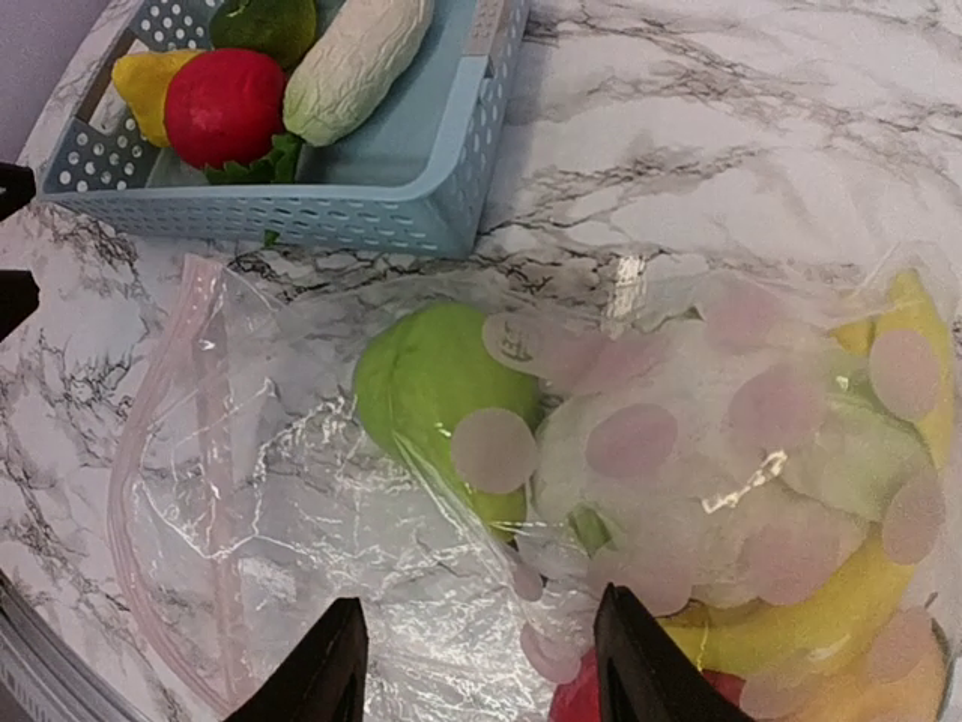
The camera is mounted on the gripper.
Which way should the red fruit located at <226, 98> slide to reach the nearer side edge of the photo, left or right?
Left.
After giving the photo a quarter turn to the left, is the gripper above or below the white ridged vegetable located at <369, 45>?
Above.
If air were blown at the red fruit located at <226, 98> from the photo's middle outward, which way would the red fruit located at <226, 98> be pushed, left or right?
Left.
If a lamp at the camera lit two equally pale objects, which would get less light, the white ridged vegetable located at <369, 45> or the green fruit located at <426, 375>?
The white ridged vegetable.
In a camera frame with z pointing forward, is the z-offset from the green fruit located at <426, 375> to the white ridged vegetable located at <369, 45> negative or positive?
Positive.
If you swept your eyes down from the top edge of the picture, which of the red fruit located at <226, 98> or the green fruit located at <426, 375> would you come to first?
The red fruit.
